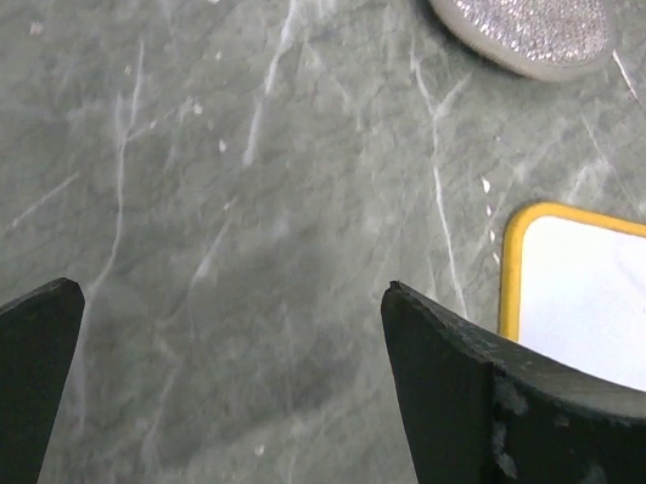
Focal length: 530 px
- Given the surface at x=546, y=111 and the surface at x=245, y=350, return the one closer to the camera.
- The surface at x=245, y=350.
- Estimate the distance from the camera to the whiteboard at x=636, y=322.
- 0.245 m.
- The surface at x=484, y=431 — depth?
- 0.090 m.
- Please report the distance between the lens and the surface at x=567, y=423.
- 0.068 m.
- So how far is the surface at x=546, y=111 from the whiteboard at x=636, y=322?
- 0.099 m.
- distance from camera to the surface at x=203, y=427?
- 0.170 m.
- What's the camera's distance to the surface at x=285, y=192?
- 0.192 m.
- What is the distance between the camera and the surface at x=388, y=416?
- 0.196 m.
